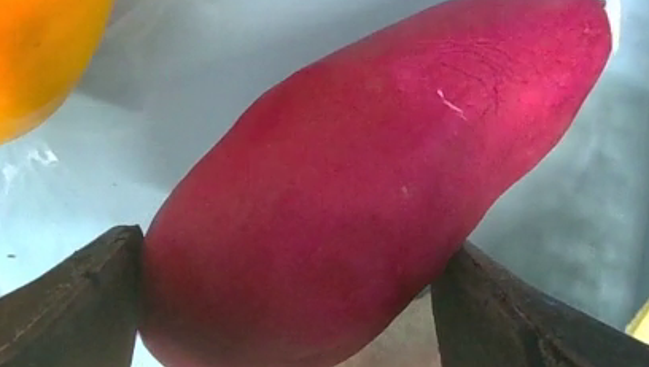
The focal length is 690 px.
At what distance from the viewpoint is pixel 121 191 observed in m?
0.188

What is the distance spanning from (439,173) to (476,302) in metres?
0.022

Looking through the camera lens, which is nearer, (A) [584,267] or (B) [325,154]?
(B) [325,154]

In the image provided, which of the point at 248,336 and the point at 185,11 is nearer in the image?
the point at 248,336

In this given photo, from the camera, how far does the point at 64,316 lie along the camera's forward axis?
9.6 centimetres

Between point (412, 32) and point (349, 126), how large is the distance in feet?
0.075

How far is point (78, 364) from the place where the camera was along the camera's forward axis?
103mm

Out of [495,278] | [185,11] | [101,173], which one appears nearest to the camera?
[495,278]

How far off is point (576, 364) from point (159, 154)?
128 mm

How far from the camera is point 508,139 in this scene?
0.395ft

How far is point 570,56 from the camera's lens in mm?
124

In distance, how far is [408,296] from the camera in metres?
0.124

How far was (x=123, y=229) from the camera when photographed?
0.145 metres

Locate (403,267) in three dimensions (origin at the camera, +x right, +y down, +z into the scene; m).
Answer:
(0.013, 0.014, 0.118)

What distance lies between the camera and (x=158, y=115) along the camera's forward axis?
0.173m

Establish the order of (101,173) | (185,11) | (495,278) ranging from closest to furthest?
(495,278) → (185,11) → (101,173)

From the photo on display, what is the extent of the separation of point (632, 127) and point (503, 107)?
0.067 metres

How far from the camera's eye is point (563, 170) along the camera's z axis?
17.8cm

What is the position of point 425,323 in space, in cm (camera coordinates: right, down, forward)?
(2.2, 3.0, 15.2)

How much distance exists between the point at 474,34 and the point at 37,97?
0.084 m

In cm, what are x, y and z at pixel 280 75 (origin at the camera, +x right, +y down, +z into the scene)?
(-1.1, -2.6, 16.5)

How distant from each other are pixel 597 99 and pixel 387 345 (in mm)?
77
